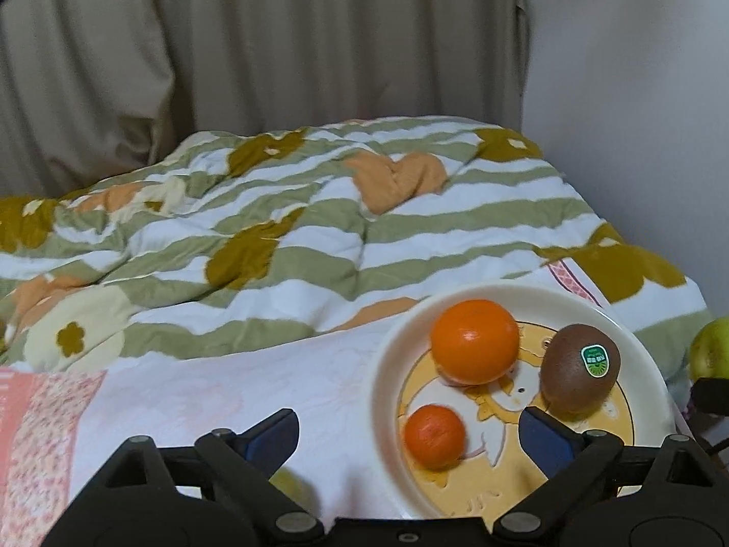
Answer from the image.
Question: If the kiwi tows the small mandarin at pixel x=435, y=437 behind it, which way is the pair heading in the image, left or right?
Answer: right

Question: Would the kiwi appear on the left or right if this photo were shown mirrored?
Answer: left

